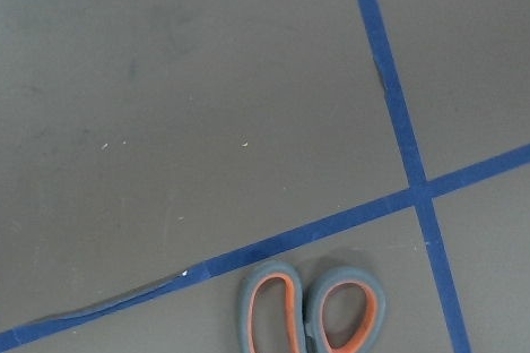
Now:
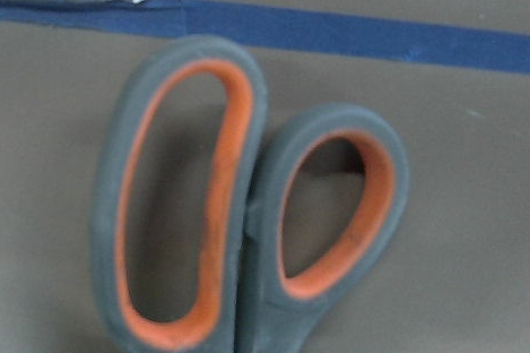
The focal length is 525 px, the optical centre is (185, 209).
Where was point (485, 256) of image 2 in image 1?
[392, 308]
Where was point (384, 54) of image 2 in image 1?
[302, 243]
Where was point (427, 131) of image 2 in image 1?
[338, 266]
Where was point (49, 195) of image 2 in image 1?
out of view
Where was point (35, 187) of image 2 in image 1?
out of view
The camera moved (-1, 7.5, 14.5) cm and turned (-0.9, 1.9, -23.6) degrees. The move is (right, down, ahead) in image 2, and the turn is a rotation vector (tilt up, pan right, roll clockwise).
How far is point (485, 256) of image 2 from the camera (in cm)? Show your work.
Match in image 1: (392, 308)
Lens distortion: small
With the camera's turn undone = (392, 308) rotated by (0.9, -1.9, 23.6) degrees = (318, 369)
Disparity in x = 318 − 485 = -167 px
Pixels from centre = 318 − 185 = 133 px
Depth = (focal length × move right − pixels from centre × move ahead) / disparity = (525 × (-1) − 133 × 14.5) / (-167) = (-525 − 1928.5) / (-167) = -2453.5 / (-167) = 14.7 cm
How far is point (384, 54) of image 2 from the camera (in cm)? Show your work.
Match in image 1: (302, 243)
Lens distortion: small
With the camera's turn undone = (302, 243) rotated by (0.9, -1.9, 23.6) degrees = (263, 275)
Disparity in y = 275 − 54 = 221 px
Pixels from centre = 275 − 209 = 66 px
Depth = (focal length × move down − pixels from centre × move ahead) / disparity = (525 × 7.5 − 66 × 14.5) / 221 = (3937.5 − 957) / 221 = 2980.5 / 221 = 13.5 cm
